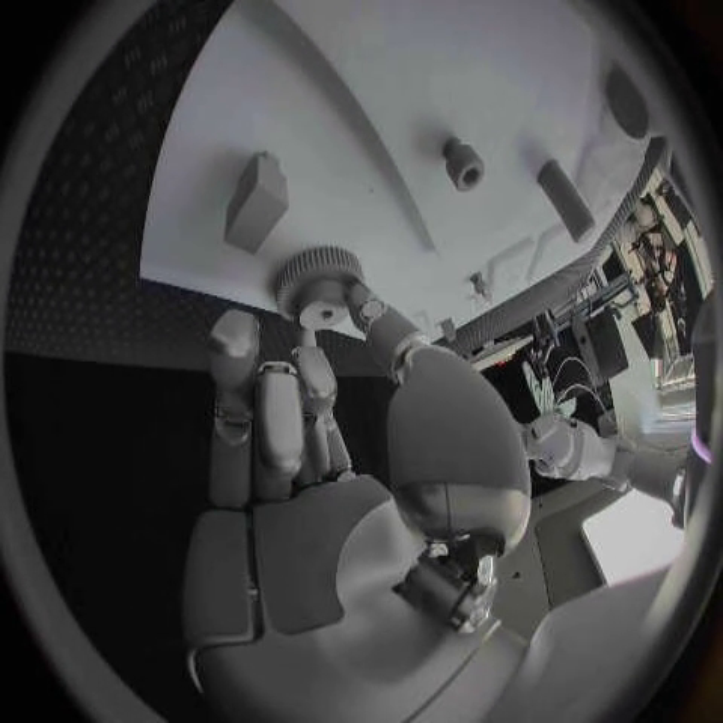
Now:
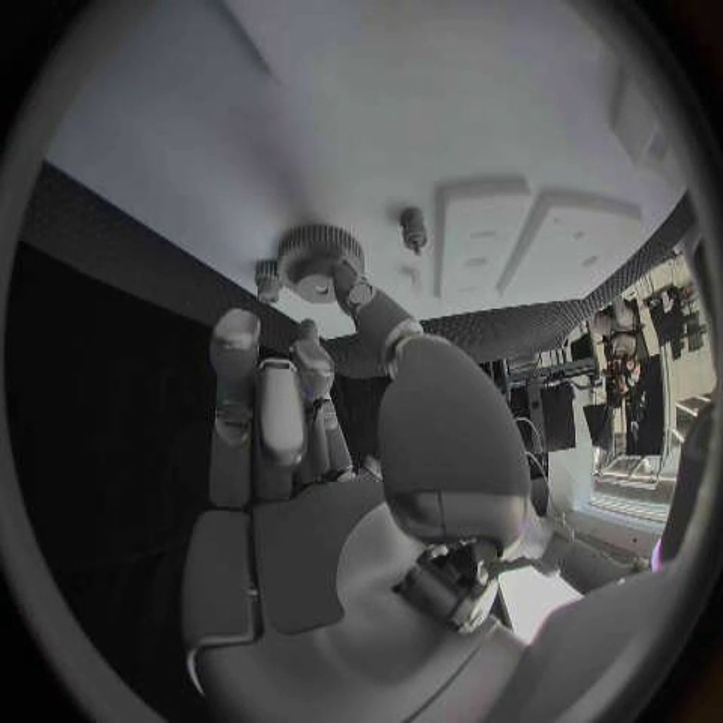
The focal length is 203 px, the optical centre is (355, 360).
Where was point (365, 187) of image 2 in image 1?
[456, 274]
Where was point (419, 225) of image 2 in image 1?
[482, 281]
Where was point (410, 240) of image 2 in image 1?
[480, 291]
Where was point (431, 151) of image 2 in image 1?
[487, 250]
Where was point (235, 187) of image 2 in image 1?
[391, 294]
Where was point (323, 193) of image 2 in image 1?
[435, 283]
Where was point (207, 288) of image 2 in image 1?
[339, 351]
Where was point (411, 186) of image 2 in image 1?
[477, 265]
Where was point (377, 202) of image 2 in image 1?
[460, 277]
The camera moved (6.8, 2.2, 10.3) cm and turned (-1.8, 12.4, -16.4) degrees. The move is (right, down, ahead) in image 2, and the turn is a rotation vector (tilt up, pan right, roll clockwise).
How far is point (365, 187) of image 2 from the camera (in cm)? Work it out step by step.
In image 1: (456, 274)
Lens distortion: too large to triangulate
Estimated depth ~ 8.9 cm
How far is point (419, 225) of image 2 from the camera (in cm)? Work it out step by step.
In image 1: (482, 281)
Lens distortion: too large to triangulate
Estimated depth ~ 9.9 cm
